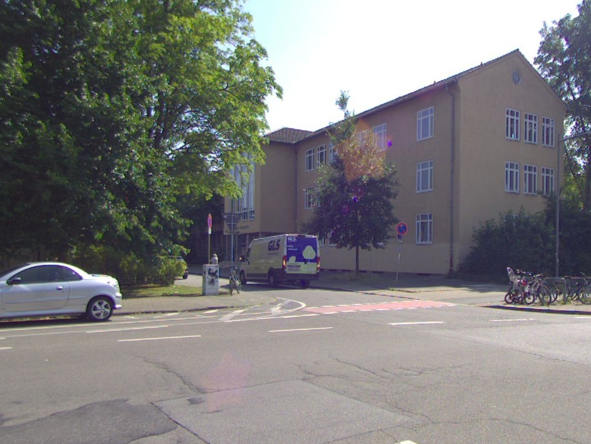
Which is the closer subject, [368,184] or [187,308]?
[187,308]

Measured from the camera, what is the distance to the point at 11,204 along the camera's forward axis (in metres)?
14.5

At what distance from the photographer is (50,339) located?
28.5ft

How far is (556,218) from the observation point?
100ft

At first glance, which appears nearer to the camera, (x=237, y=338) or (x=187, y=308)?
(x=237, y=338)

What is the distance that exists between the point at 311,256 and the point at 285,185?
28.7 meters

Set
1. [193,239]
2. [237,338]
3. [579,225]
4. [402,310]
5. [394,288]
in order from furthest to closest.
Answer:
[193,239], [579,225], [394,288], [402,310], [237,338]

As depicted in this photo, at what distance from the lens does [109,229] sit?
16777 millimetres

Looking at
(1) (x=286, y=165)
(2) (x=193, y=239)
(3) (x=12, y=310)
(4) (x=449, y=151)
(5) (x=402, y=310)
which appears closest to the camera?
(3) (x=12, y=310)

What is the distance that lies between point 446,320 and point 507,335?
227cm

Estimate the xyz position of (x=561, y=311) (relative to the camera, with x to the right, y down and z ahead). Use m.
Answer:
(7.63, 2.45, 14.38)

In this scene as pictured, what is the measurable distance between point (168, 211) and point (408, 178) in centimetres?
2349

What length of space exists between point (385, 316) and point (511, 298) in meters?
8.24

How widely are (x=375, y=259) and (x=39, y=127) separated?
1184 inches

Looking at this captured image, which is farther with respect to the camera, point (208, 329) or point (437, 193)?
point (437, 193)

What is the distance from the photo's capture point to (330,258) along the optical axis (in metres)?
46.8

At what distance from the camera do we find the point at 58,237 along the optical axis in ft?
60.6

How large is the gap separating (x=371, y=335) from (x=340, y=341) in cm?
92

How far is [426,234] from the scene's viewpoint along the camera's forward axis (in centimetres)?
3600

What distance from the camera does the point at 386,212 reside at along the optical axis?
31.9 metres

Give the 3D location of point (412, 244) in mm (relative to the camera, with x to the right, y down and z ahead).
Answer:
(8535, 1551, 37119)

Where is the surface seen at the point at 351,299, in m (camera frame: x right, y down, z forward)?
(1.88, 2.50, 17.14)

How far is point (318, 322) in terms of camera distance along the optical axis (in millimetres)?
11026
